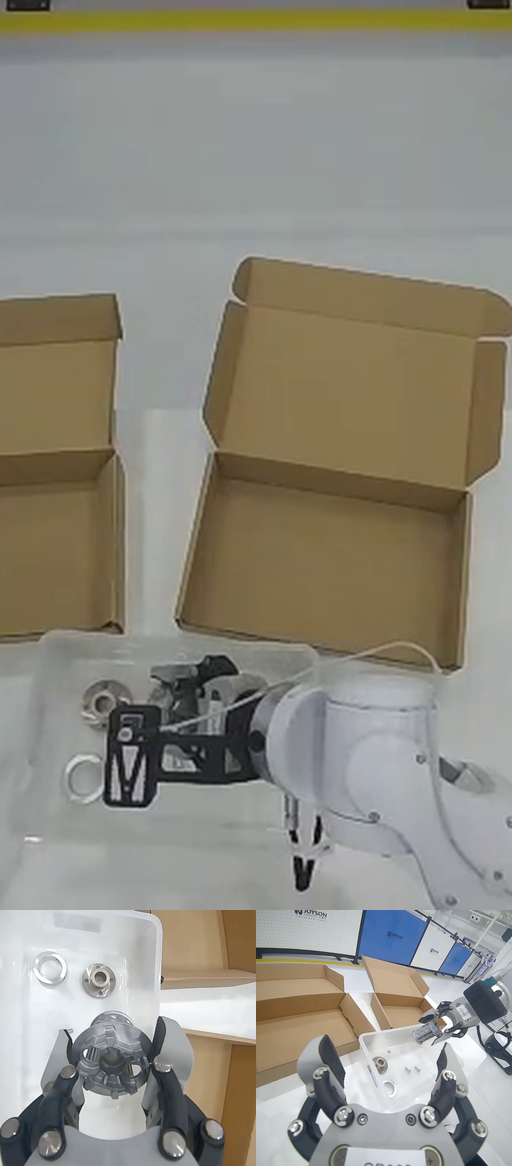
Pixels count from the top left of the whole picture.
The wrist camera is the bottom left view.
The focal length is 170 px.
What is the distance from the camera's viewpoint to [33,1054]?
0.257m

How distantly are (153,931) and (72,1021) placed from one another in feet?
0.599

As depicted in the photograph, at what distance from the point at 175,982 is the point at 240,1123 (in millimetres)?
292

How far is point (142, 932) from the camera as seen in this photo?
209 millimetres

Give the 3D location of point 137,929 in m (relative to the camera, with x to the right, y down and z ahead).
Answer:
(0.013, -0.144, 0.207)

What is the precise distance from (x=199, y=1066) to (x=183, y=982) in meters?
0.180

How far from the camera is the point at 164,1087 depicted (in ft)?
0.258

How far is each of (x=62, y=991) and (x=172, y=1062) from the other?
0.754ft

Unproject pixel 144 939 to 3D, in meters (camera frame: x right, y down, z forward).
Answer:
(0.022, -0.135, 0.216)

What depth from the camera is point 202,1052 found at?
0.345 meters

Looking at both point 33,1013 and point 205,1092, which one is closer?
point 33,1013

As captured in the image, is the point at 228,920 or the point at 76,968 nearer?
the point at 76,968

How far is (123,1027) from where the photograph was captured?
111mm

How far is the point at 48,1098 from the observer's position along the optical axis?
7.6 cm

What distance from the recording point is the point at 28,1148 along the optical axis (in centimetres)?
6.4

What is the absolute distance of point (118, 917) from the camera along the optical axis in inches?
7.36

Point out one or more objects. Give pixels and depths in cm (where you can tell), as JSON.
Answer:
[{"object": "grey cylindrical gear carrier", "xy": [112, 1061], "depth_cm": 11.8}, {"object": "metal ring", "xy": [50, 967]}, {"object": "flanged hub", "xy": [99, 977], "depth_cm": 27.2}]

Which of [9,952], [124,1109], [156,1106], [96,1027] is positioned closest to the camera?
[156,1106]
